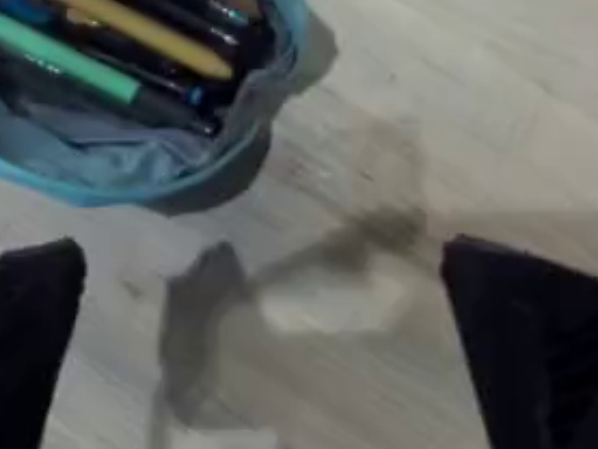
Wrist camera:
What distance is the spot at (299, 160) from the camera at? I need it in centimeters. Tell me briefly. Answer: Close to 33.6 centimetres.
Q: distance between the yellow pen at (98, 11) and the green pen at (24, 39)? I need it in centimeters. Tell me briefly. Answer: About 3.1 centimetres apart.
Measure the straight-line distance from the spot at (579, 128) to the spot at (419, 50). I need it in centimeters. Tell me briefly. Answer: About 7.2 centimetres, straight-line.
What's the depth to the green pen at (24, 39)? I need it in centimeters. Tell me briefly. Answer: It's 30.6 centimetres away.
